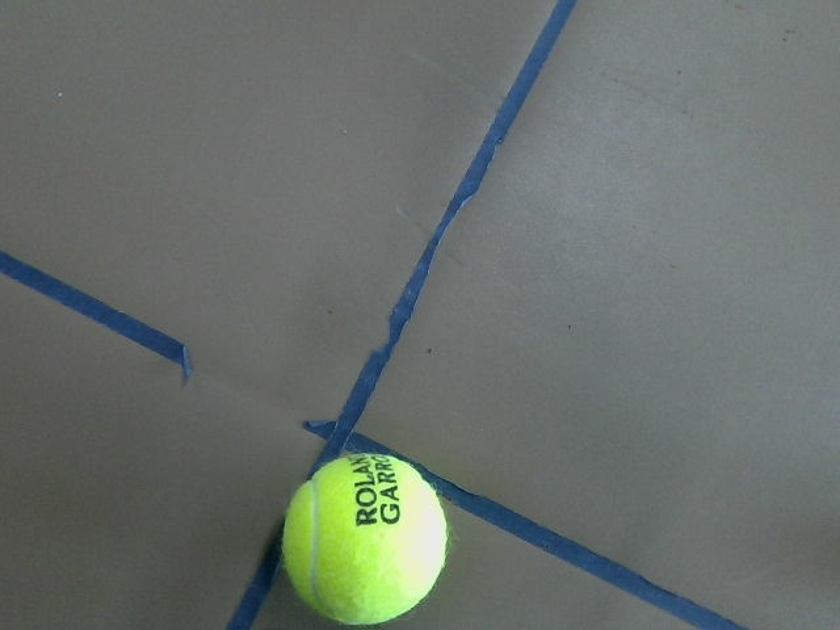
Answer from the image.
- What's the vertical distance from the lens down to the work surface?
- It's 311 mm up.
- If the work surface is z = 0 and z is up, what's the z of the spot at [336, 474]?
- It's 51 mm up.
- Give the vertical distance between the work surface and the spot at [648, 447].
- Its height is 0 mm.
